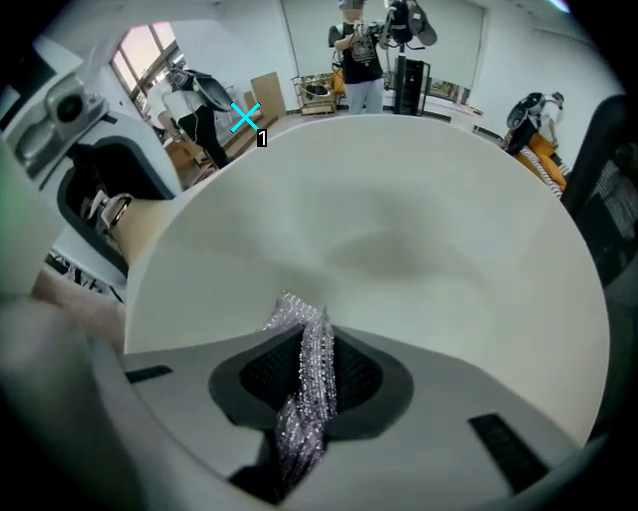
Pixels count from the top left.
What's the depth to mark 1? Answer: 250 cm
